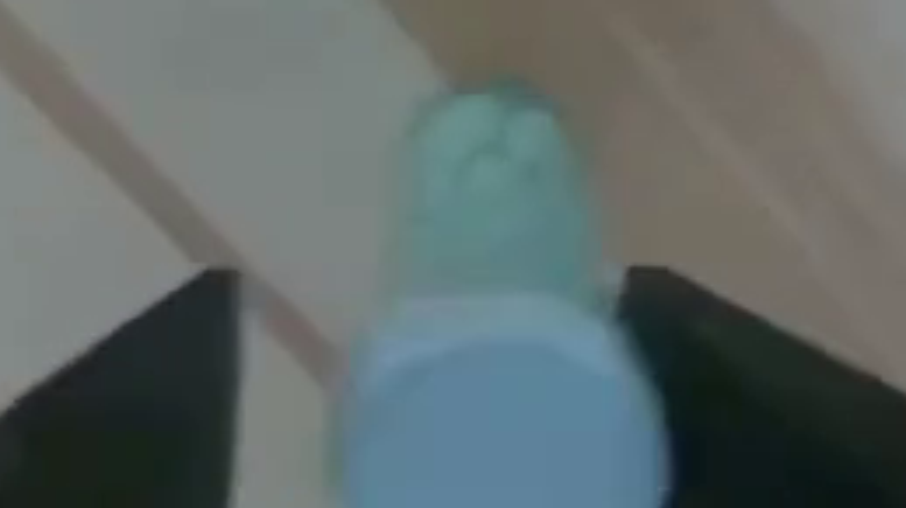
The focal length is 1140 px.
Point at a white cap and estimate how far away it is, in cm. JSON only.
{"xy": [498, 467], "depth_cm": 9.1}
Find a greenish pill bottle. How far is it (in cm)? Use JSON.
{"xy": [494, 194], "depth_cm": 11.7}
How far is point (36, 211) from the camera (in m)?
0.162
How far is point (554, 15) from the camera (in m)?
0.141
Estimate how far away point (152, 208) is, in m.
0.159
